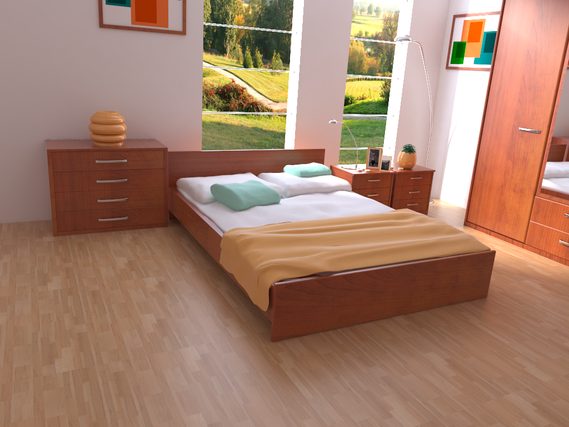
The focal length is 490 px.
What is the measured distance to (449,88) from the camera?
16.5 ft

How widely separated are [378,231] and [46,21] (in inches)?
106

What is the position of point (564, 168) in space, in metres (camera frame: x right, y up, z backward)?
(2.00, 0.32, -3.51)

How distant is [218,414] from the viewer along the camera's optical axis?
1819 millimetres

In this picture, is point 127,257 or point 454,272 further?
point 127,257

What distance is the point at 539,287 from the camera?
3.14m

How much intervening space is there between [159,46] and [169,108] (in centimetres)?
47

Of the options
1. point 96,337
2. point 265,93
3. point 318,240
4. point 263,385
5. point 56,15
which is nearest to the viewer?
point 263,385

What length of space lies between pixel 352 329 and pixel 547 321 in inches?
44.2

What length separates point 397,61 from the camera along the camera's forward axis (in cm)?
501

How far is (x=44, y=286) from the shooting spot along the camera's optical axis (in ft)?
8.95

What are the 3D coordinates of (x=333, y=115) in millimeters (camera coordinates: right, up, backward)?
(470, 936, -4705)

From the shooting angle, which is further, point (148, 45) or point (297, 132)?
point (297, 132)

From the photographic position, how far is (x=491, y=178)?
409 cm

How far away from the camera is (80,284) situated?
9.10 ft

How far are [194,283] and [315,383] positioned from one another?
111 centimetres

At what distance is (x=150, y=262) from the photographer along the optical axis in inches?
124

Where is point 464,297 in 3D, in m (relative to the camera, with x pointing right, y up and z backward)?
(1.04, -0.49, -2.86)

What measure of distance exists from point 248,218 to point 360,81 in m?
4.24

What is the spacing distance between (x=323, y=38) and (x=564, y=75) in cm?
198

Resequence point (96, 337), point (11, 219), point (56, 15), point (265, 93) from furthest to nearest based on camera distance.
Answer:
point (265, 93), point (11, 219), point (56, 15), point (96, 337)

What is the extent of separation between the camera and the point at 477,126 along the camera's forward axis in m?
4.75

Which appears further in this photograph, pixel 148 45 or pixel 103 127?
pixel 148 45
